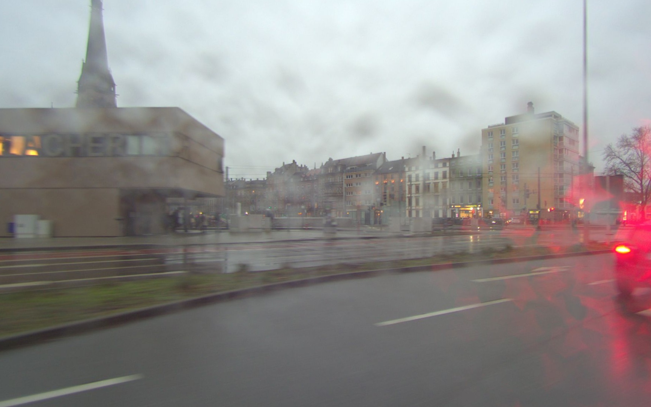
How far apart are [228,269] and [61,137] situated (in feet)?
66.4

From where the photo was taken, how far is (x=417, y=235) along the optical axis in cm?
2814

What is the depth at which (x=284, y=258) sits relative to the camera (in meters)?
9.54

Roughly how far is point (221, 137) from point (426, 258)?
23807mm

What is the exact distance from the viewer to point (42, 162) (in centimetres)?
2241

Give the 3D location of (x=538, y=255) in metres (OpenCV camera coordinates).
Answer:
(7.21, 1.68, 12.36)

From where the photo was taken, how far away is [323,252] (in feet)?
97.0

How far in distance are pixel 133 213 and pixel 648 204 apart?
25.3 metres

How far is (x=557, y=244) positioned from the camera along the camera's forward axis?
14.9 meters

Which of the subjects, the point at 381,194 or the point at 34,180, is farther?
the point at 381,194

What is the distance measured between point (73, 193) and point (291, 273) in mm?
20292

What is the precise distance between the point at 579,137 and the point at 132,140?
23.9 metres

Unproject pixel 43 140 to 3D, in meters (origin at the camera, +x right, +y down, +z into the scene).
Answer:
(-16.95, -3.60, 22.52)

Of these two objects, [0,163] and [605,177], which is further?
[0,163]

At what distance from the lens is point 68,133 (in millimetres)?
22518

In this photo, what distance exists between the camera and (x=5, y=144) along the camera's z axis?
74.3 feet

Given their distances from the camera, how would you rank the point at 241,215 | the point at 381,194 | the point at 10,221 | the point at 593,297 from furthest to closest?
the point at 381,194
the point at 241,215
the point at 10,221
the point at 593,297

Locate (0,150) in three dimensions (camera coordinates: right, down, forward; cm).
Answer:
(-1953, -305, 2257)

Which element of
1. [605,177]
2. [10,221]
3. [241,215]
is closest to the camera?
[605,177]

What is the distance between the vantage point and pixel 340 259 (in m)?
10.8

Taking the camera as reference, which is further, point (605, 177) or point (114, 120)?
point (114, 120)

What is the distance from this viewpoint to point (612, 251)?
696 centimetres

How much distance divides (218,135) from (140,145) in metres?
8.40
